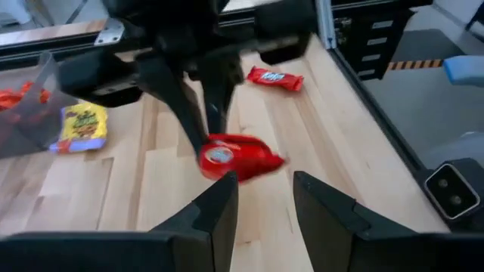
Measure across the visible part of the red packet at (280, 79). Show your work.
Real size: about 8.8 cm
Opposite edges: (249, 73), (302, 84)
Size in pixels = sqrt((302 - 249)^2 + (84 - 73)^2) = 54 px
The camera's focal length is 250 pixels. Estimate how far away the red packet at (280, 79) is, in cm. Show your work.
Distance from the camera = focal length * real size / size in pixels = 250 * 8.8 / 54 = 40.7 cm
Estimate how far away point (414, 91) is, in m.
1.580
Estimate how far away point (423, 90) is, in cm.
157.8
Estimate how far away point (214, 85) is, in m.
0.173
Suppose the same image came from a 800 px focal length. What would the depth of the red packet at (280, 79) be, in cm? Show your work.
Distance from the camera = focal length * real size / size in pixels = 800 * 8.8 / 54 = 130.4 cm
